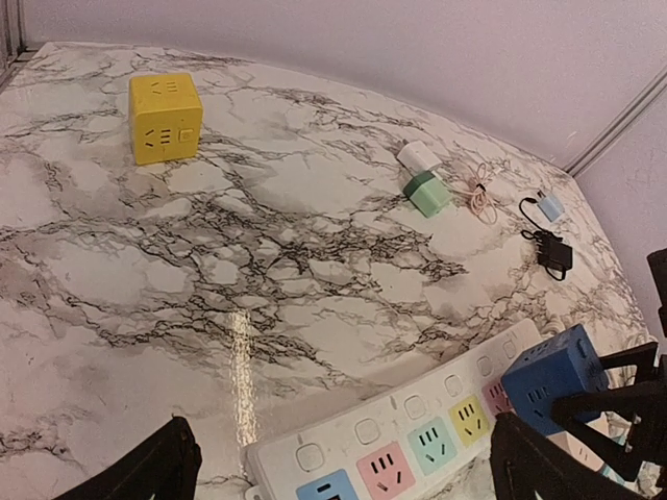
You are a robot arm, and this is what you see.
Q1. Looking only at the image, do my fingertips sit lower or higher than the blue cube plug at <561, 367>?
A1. lower

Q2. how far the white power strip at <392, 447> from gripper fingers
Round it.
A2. 14 centimeters

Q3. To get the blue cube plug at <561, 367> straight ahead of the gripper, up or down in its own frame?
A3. down

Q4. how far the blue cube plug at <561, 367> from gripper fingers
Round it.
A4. 18 centimeters

